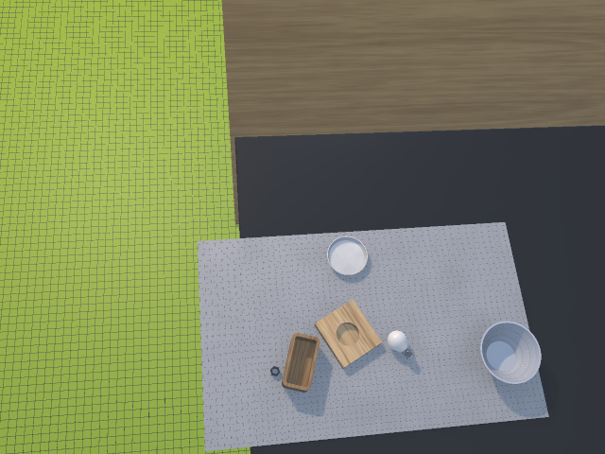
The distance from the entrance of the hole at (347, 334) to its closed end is 1.0 cm.
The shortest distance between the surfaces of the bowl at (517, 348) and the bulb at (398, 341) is 9.8 cm.
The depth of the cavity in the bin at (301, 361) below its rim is 2.7 cm.
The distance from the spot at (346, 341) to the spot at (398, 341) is 7.9 cm.
